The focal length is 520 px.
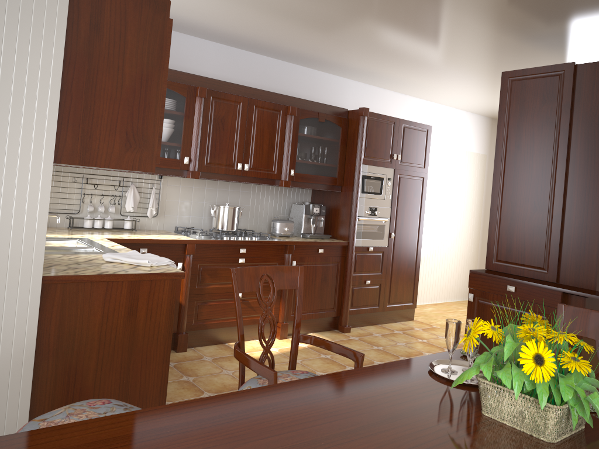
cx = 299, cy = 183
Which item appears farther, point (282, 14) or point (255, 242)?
point (255, 242)

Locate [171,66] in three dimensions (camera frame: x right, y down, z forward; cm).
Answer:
(-105, -96, 423)

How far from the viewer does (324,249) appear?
4543 mm

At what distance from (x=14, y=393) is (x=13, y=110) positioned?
1031 mm

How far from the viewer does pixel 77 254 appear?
8.54 feet

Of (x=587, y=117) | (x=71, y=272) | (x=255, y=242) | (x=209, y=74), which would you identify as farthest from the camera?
(x=209, y=74)

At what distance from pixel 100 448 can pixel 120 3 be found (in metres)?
1.82

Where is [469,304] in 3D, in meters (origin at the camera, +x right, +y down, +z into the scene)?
(1.16, 0.83, 3.53)

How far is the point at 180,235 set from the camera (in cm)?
391

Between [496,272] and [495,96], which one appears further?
[495,96]

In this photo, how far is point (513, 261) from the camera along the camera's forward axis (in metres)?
3.48

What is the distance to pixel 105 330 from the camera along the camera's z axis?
2.18 meters

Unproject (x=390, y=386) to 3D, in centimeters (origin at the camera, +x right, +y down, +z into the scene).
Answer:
(23, 52, 133)

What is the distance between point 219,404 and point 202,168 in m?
2.92

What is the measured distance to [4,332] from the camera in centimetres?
184

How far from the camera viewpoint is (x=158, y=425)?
1.00 meters

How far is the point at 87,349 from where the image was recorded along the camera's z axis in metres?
2.14

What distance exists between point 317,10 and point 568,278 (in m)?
2.34

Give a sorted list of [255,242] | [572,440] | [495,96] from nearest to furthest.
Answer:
1. [572,440]
2. [255,242]
3. [495,96]

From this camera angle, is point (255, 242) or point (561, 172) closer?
point (561, 172)

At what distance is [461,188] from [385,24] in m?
3.59

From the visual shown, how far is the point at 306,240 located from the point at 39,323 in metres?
2.64

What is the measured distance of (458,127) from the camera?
657 cm
